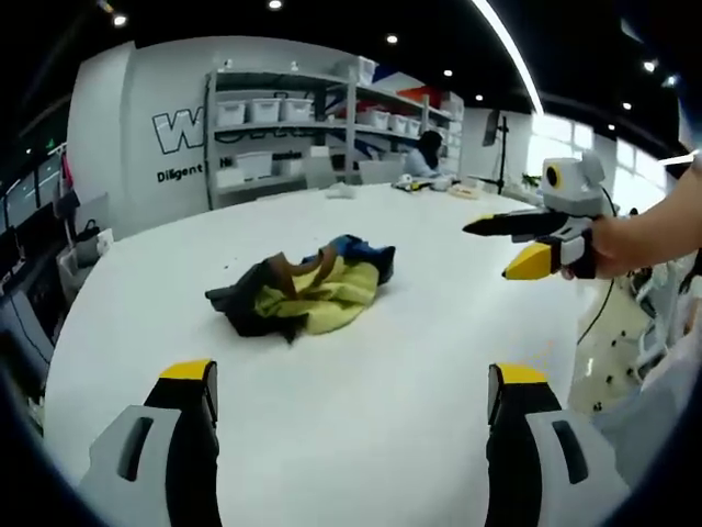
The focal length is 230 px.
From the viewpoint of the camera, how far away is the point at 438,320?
315 millimetres

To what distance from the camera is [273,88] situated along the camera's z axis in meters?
2.02

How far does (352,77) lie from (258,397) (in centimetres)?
282.7

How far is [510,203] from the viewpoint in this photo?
1292 mm

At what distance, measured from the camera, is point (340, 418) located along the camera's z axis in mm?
184

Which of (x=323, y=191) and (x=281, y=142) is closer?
(x=323, y=191)

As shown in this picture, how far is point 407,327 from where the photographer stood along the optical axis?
302 mm

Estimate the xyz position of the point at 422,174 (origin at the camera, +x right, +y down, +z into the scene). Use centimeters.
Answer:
(57.5, -74.8, 182.1)

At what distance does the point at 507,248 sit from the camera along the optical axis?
1.851 feet

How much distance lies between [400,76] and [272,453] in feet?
15.94

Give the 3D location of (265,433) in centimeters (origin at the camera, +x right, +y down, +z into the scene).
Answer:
(-8.3, 15.8, 16.0)

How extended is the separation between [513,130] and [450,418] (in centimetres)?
634.9

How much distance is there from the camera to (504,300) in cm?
35.3

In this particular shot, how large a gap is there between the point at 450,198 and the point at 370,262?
101.6cm

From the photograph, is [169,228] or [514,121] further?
[514,121]

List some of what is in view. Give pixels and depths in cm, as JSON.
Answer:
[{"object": "crumpled garment", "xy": [307, 289], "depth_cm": 30.8}, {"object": "white bench", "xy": [417, 373], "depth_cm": 23.2}]

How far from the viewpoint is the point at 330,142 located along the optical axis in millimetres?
2839

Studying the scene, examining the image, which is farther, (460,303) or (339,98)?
(339,98)
